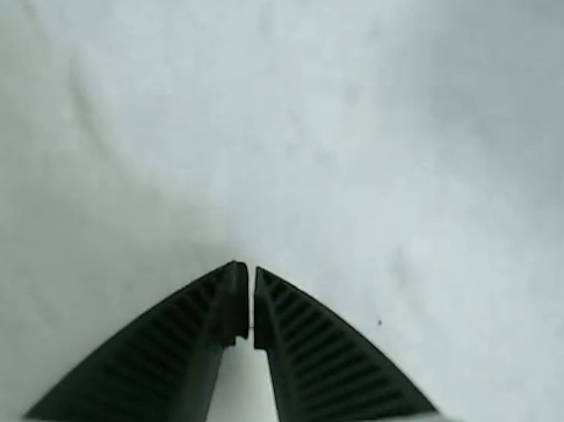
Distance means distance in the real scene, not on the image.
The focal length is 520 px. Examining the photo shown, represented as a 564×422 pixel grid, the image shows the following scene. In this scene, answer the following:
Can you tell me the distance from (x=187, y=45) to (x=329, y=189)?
0.176 feet

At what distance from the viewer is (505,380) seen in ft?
0.441

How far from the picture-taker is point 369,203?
13.7cm

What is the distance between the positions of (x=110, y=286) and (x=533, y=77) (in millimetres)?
123

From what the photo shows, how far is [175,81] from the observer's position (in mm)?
139

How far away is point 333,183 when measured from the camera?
0.450ft

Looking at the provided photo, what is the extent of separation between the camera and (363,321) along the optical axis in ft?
0.444

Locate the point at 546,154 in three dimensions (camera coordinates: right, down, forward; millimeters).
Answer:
(69, -15, 138)

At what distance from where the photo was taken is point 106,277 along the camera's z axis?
13.6 centimetres

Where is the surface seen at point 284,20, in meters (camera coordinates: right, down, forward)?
(0.001, -0.051, 0.139)

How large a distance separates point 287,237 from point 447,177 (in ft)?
0.146

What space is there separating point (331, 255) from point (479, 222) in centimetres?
3.9

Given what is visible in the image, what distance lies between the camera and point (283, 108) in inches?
5.44

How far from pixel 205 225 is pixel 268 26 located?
2.19 inches

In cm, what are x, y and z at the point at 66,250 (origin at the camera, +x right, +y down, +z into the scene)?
(-5.6, 1.0, 13.6)

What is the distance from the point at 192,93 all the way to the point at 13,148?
0.049m

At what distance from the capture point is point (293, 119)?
138mm

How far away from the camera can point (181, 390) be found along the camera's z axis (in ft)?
0.295
